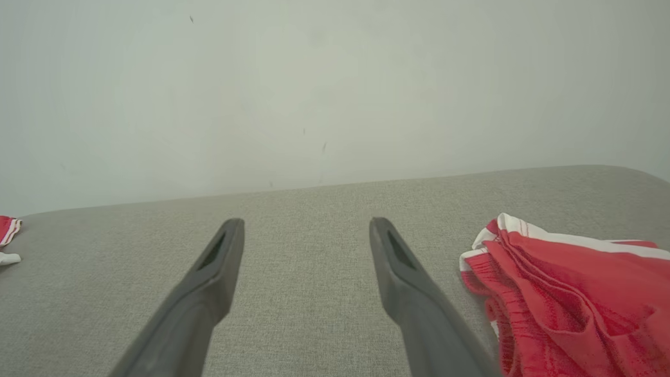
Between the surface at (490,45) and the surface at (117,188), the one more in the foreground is the surface at (490,45).
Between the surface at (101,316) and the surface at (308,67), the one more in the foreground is the surface at (101,316).
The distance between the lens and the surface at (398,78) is fifty-one centimetres.
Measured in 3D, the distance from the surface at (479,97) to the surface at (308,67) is twenty-eight centimetres.
